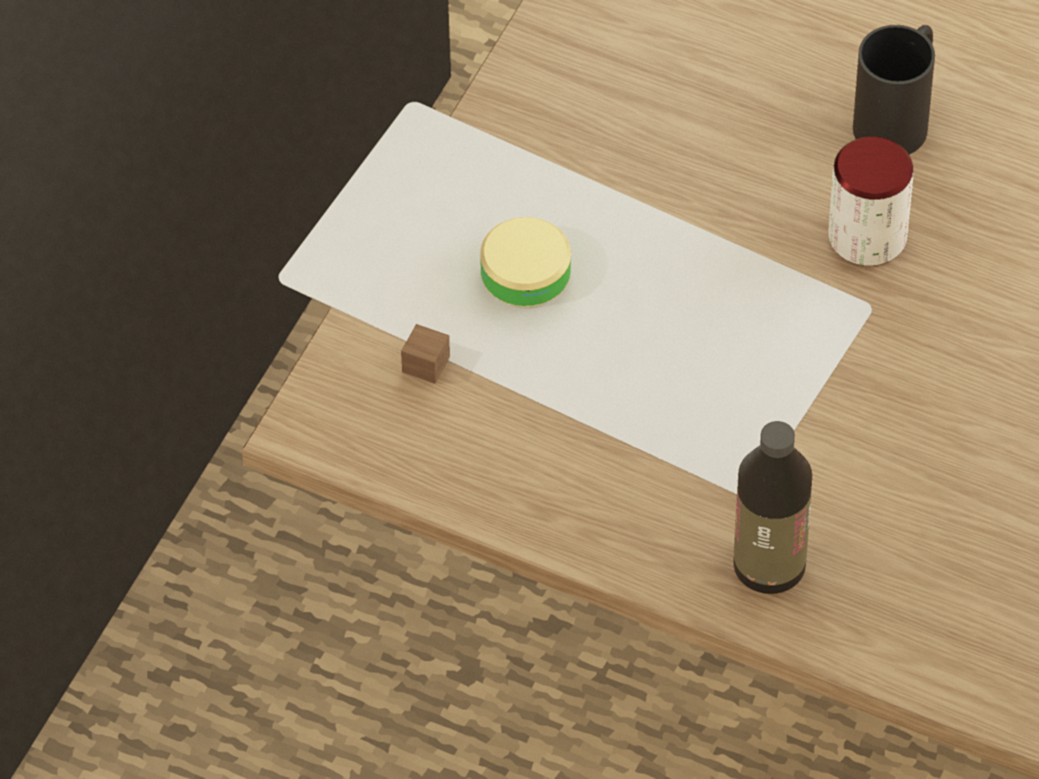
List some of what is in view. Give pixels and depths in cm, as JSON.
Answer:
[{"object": "can", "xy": [870, 201], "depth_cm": 421.5}, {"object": "block", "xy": [425, 353], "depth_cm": 420.5}]

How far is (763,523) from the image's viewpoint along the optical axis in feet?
13.125

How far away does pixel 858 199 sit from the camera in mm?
4218

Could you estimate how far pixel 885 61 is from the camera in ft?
14.316

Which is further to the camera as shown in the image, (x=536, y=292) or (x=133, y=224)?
(x=133, y=224)

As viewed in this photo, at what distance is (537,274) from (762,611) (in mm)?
404

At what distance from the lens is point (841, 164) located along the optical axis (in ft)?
13.886

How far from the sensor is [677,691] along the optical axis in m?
5.062

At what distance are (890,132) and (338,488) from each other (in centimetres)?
64.1

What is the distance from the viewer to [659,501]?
4150 millimetres

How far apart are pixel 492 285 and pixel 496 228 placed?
0.058m

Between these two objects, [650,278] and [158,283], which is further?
[158,283]

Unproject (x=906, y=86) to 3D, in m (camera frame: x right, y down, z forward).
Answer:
(0.362, -0.283, 4.288)

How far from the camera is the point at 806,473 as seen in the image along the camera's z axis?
398.2 centimetres

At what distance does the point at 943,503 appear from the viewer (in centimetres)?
414.6

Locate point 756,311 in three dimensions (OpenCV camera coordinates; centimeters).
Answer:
(22.1, -7.3, 427.1)

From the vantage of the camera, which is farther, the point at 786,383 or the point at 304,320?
the point at 304,320

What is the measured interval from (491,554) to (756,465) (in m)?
0.296
